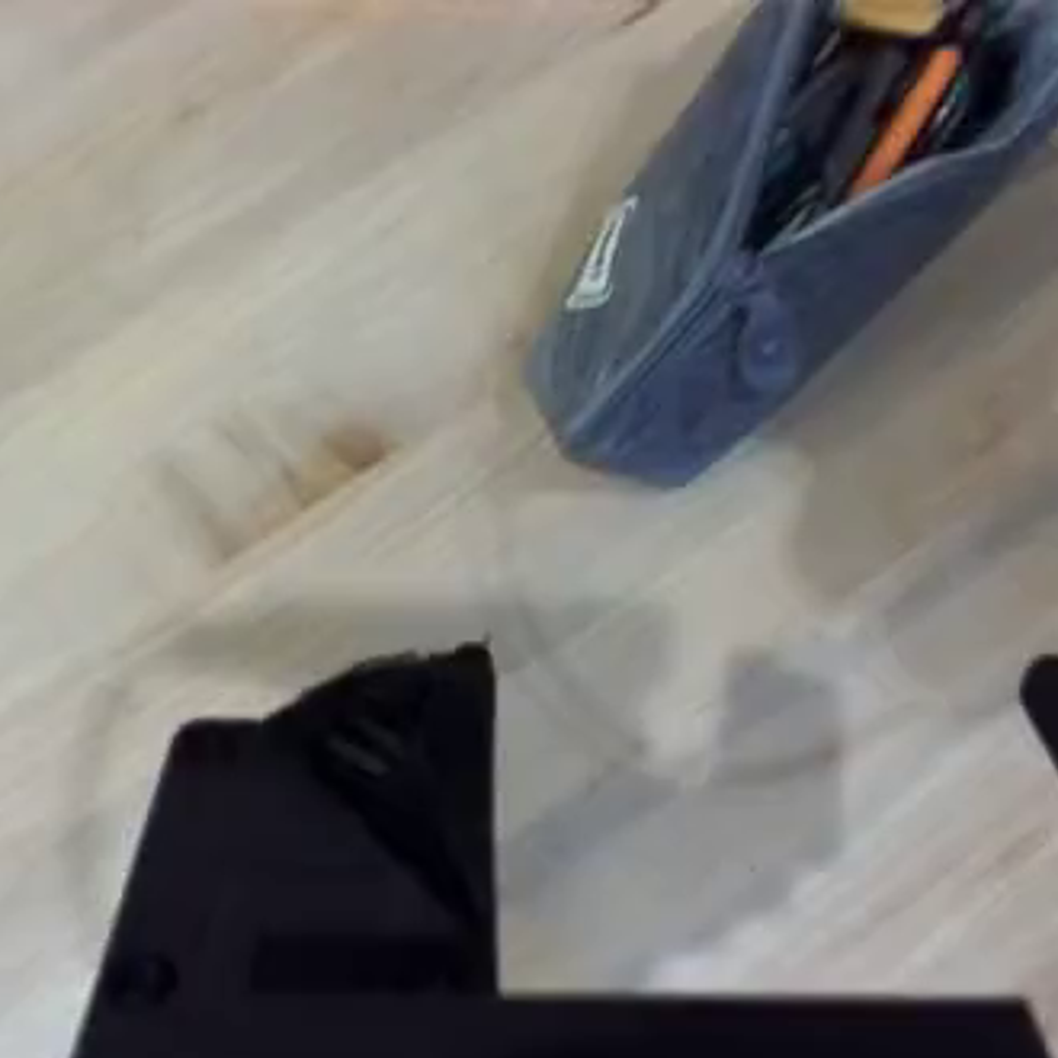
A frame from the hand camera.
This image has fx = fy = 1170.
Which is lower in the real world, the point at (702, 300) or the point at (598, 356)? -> point at (598, 356)
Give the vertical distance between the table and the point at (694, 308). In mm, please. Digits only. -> 88
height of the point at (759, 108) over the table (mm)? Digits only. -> 95
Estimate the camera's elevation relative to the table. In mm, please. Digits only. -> 420
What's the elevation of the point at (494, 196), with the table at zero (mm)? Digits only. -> 0
